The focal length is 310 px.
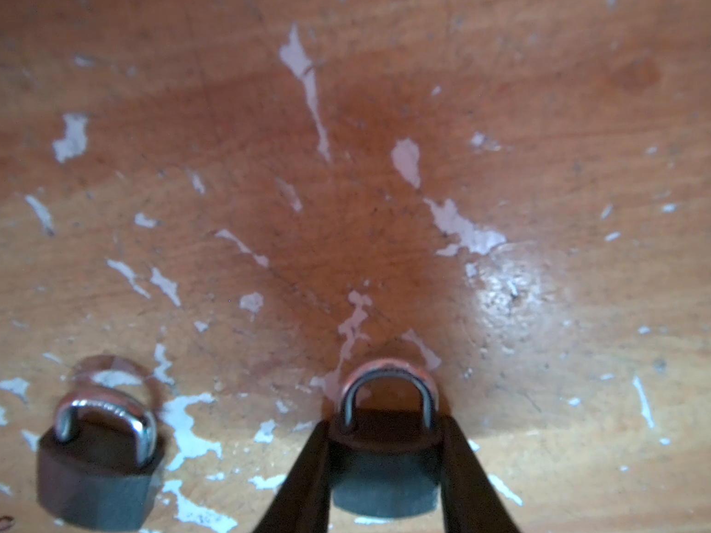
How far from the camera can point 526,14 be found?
0.176 ft

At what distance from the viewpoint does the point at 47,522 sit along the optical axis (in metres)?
0.131

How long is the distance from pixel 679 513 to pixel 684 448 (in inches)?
1.25

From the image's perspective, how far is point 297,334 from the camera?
0.086 metres

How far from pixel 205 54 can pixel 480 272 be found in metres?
0.074

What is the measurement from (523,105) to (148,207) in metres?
0.086

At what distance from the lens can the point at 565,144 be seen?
0.061 m

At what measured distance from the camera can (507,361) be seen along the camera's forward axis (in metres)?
0.083

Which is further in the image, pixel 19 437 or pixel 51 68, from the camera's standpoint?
pixel 19 437

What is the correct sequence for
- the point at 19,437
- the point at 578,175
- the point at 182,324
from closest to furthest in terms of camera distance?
the point at 578,175
the point at 182,324
the point at 19,437

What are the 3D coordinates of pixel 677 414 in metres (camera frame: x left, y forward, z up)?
(-0.096, 0.085, -0.041)

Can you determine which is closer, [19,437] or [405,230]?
[405,230]

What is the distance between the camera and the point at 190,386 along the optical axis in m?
0.098

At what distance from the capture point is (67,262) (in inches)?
3.33

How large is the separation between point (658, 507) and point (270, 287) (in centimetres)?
14.8

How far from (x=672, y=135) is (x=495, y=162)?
0.036 m

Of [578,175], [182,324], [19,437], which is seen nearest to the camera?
[578,175]

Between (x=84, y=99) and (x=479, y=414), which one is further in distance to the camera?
(x=479, y=414)

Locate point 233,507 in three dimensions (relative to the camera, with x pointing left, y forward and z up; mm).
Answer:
(44, 119, -82)

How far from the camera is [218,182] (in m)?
0.072

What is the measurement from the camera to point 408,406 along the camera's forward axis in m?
0.092

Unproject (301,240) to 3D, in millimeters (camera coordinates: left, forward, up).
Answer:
(12, 76, 6)

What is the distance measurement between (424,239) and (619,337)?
5.9 centimetres
